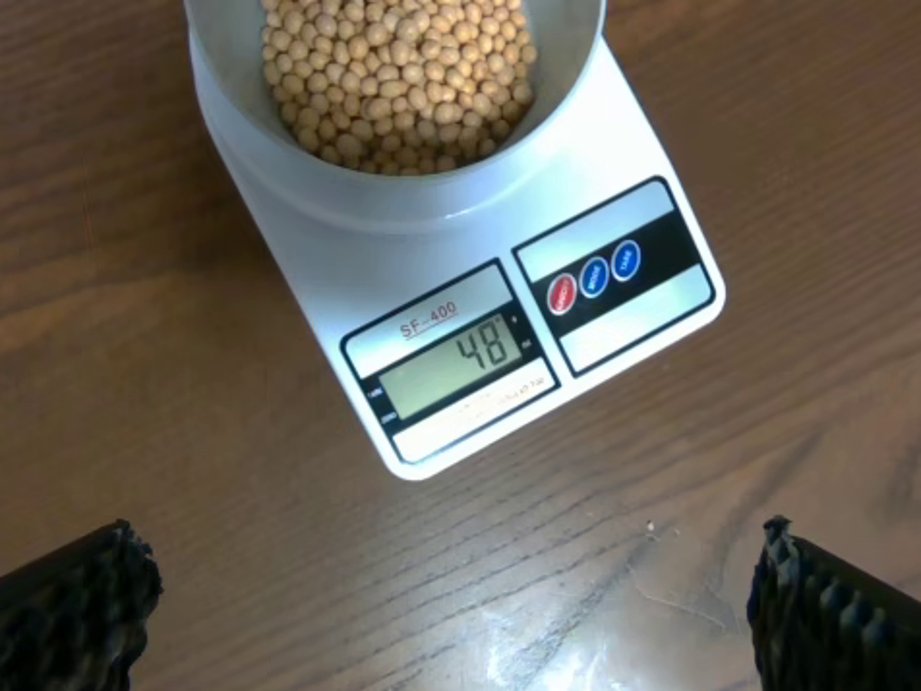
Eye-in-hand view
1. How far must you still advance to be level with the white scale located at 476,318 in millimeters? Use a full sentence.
The white scale located at 476,318 lies ahead of the gripper tips, along the gripper axis, by 147 mm.
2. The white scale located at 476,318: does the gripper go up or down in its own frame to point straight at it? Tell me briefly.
Go down.
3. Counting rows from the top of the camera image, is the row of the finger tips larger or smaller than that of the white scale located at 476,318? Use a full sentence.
The row number is larger for the finger tips.
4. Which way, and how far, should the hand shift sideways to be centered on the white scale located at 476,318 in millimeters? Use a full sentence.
The lateral shift required before the jaws line up with the white scale located at 476,318 is 8 mm to the right.
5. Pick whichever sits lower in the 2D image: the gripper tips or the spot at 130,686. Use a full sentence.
In the 2D image, the spot at 130,686 appears lower than the gripper tips.
